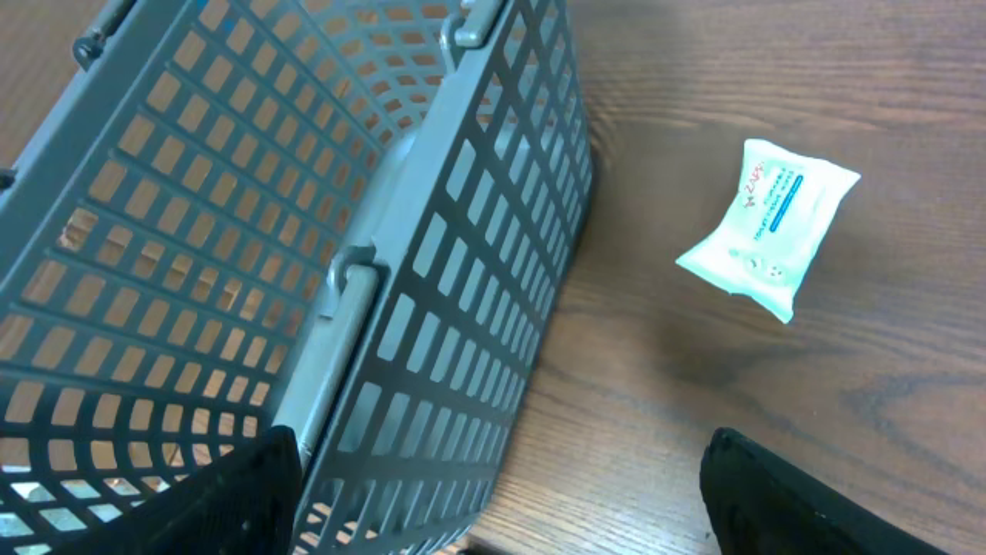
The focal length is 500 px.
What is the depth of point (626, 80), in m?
0.497
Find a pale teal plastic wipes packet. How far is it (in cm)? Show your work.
Position in the image: (751, 259)
Endpoints: (732, 294), (806, 157)
Size in the image = sqrt((806 - 732)**2 + (294 - 157)**2) = 156 px
True size ~ 12.2 cm
Depth = focal length * true size / size in the image = 500 * 12.2 / 156 = 39.1 cm
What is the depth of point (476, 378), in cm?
28.0
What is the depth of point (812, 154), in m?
0.400
